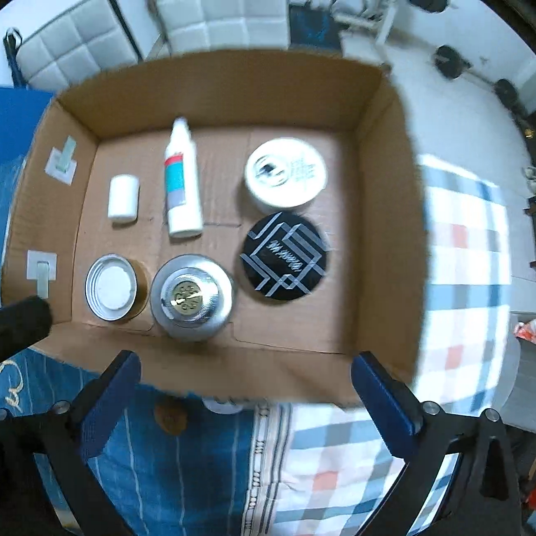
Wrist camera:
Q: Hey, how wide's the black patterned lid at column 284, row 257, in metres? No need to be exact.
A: 0.07 m
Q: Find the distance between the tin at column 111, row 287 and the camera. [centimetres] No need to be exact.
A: 21 cm
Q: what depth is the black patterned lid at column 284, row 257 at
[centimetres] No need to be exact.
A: 19 cm
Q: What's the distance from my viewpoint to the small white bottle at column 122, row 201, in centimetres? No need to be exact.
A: 21 cm
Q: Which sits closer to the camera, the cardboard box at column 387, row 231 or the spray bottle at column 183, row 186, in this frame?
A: The cardboard box
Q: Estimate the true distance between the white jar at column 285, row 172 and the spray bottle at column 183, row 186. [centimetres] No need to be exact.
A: 9 cm
